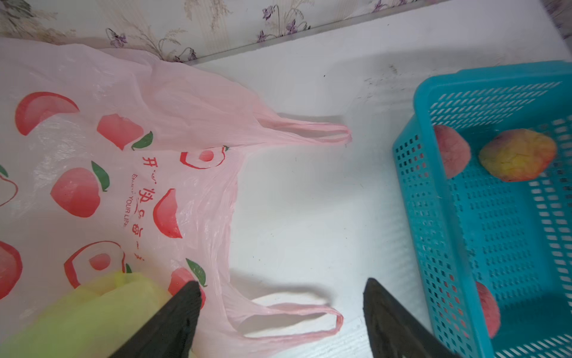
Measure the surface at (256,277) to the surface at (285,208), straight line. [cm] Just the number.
9.3
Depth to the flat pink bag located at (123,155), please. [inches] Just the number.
10.2
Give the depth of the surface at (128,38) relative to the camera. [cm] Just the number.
26.9
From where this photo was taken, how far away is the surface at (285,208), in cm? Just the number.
28.6
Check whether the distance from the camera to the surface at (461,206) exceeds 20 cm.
yes
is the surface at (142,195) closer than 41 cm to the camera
yes
